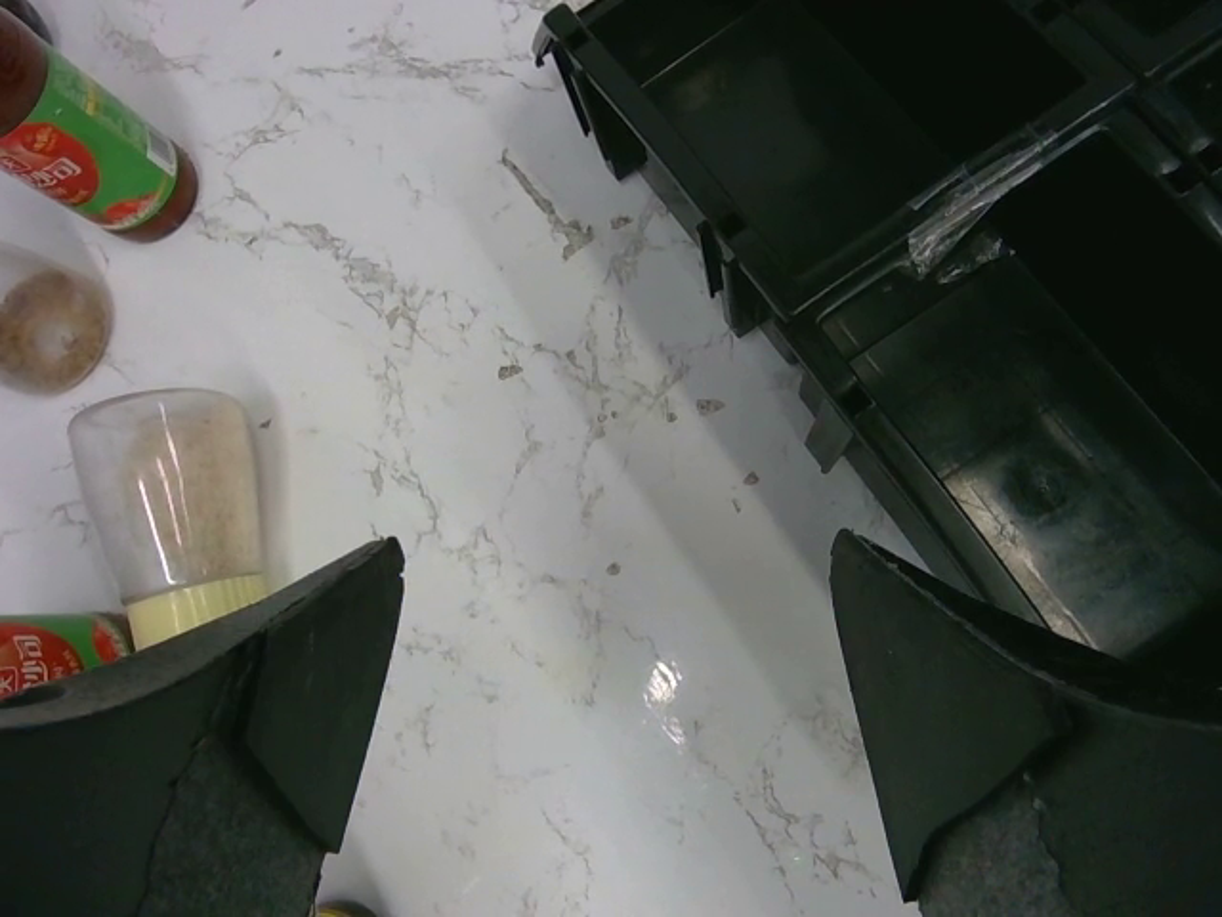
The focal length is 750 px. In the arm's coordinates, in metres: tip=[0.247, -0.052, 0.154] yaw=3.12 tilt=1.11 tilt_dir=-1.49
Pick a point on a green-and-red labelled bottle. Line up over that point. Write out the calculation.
Green-and-red labelled bottle: at (73, 142)
Going straight down, the gripper lands at: (695, 589)
Offset right in the image: about -0.237 m
Offset up in the image: about 0.177 m
Image right, in the arm's axes = (cos(yaw), sin(yaw)) = (cos(3.12), sin(3.12)) = (-1.000, 0.022)
Image up, in the arm's axes = (-sin(yaw), cos(yaw)) = (-0.022, -1.000)
Move = offset right * image right + offset up * image up = -0.237 * (-1.000, 0.022) + 0.177 * (-0.022, -1.000) = (0.233, -0.182) m
Goal = tip + move = (0.247, -0.052) + (0.233, -0.182) = (0.480, -0.234) m
Distance to move = sqrt(0.233^2 + (-0.182)^2) = 0.296 m
Lined up before the move (within 0.02 m)? 0.296 >= 0.02, so no
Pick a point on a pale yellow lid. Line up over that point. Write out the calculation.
Pale yellow lid: at (163, 616)
Going straight down, the gripper lands at: (695, 589)
Offset right in the image: about -0.192 m
Offset up in the image: about -0.010 m
Image right, in the arm's axes = (cos(yaw), sin(yaw)) = (cos(3.12), sin(3.12)) = (-1.000, 0.022)
Image up, in the arm's axes = (-sin(yaw), cos(yaw)) = (-0.022, -1.000)
Move = offset right * image right + offset up * image up = -0.192 * (-1.000, 0.022) + (-0.010) * (-0.022, -1.000) = (0.192, 0.006) m
Goal = tip + move = (0.247, -0.052) + (0.192, 0.006) = (0.439, -0.046) m
Distance to move = sqrt(0.192^2 + 0.006^2) = 0.192 m
Lined up before the move (within 0.02 m)? 0.192 >= 0.02, so no
